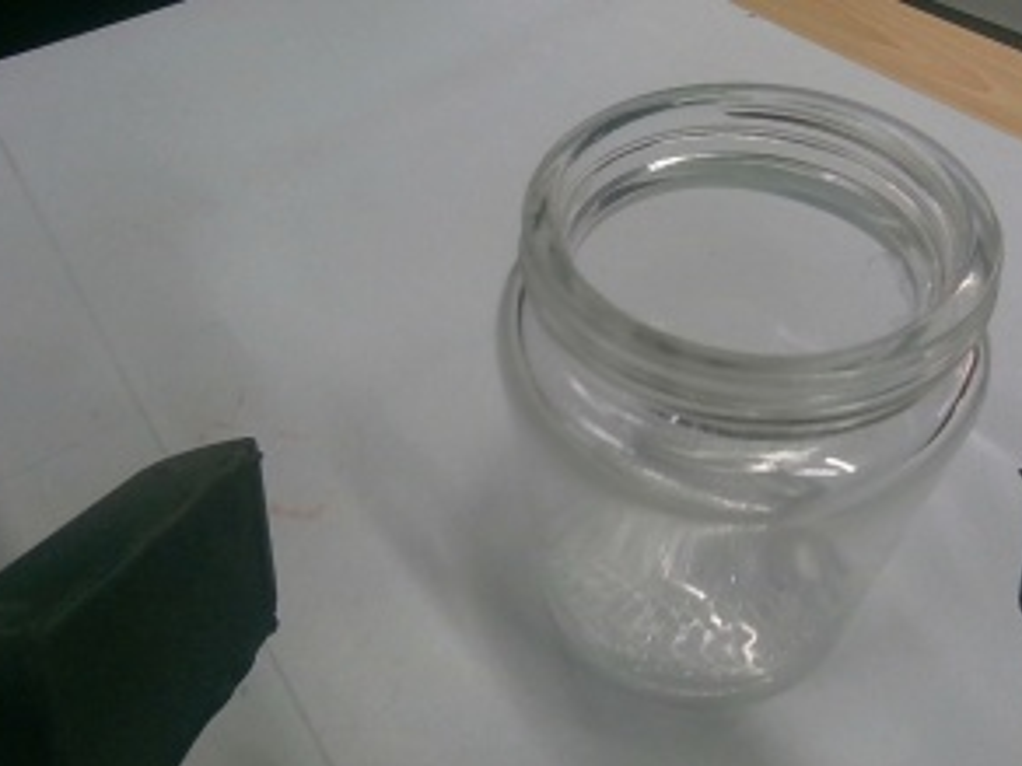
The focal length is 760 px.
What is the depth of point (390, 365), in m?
0.223
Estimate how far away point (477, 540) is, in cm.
18.7
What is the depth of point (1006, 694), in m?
0.160
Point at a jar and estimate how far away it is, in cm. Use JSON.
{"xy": [750, 302], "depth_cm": 23.5}
